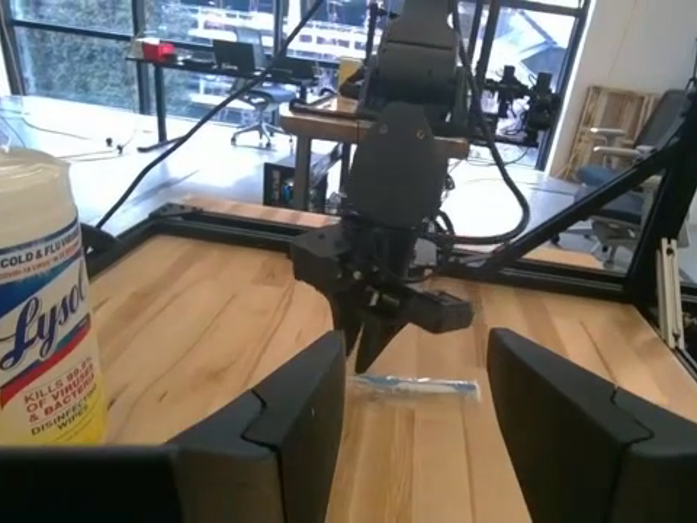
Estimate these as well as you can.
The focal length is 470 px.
Q1. Judge whether point column 257, row 28 lies more than 5.5m away from the camera.
a. No
b. Yes
A1. a

Q2. Judge whether point column 64, row 137 lies more than 2m away from the camera.
a. Yes
b. No
A2. a

Q3. Judge whether point column 238, row 193 lies more than 2m away from the camera.
a. No
b. Yes
A3. b

Q4. Judge whether point column 289, row 497 lies more than 0.087m away from the camera.
a. No
b. Yes
A4. a

Q5. Judge whether point column 424, row 501 lies more than 0.1m away from the camera.
a. Yes
b. No
A5. a

Q6. Judge whether point column 578, row 71 lies more than 8.5m away from the camera.
a. Yes
b. No
A6. b

Q7. Give me the depth of point column 353, row 362.
a. 0.5m
b. 0.7m
c. 1.1m
d. 1.7m
A7. a

Q8. Distance, point column 64, row 137 to point column 578, row 71?
a. 4.4m
b. 2.5m
A8. a

